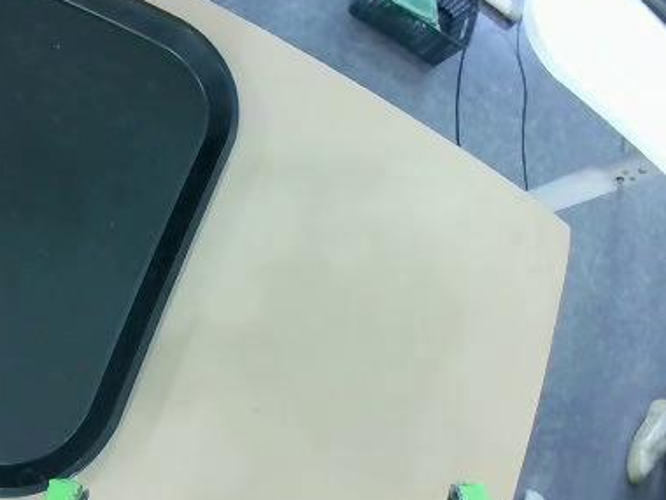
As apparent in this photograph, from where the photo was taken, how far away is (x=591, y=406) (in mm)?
1615

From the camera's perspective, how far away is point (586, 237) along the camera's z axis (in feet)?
5.721

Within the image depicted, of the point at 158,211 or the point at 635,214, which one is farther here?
the point at 635,214

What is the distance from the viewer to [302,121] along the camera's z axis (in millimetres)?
371

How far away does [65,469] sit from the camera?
0.260m

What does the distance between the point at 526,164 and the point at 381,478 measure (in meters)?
1.487

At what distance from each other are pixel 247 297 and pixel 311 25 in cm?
126.5

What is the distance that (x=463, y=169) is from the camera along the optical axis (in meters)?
0.421

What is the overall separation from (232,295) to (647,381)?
1.799 m

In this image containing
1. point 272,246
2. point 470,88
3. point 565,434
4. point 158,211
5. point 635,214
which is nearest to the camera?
point 158,211

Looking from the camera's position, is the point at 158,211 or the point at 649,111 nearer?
the point at 158,211

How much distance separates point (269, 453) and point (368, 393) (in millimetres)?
69

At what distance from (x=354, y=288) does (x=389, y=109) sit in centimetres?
12.2

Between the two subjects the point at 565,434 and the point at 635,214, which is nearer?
the point at 565,434

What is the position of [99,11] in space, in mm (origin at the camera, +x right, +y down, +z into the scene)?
(-128, -137, 322)

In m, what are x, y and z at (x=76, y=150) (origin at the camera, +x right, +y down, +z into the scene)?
(-0.130, -0.053, 0.303)

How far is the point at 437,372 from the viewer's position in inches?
14.84

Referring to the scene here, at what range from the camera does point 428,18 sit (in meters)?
1.503

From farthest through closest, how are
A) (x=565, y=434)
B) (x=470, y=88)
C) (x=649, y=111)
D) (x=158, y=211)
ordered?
(x=470, y=88), (x=565, y=434), (x=649, y=111), (x=158, y=211)

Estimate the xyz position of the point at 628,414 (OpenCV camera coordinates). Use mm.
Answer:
(880, 465, 1681)

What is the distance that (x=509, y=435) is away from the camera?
15.52 inches

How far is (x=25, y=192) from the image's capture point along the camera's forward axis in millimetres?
287

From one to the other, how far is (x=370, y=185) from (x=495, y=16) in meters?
1.597
